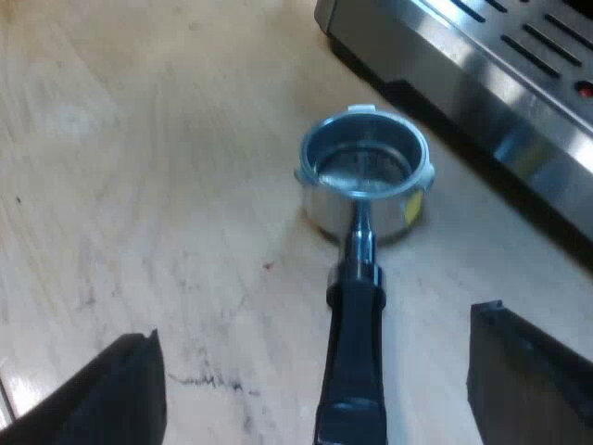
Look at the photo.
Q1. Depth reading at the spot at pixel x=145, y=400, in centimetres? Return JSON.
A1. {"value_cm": 10.0}

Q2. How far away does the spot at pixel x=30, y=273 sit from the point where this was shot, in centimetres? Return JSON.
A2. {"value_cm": 26.8}

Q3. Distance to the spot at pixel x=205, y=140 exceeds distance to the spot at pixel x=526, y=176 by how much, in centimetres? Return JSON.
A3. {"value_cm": 5.0}

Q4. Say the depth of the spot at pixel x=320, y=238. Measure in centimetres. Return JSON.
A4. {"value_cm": 27.9}

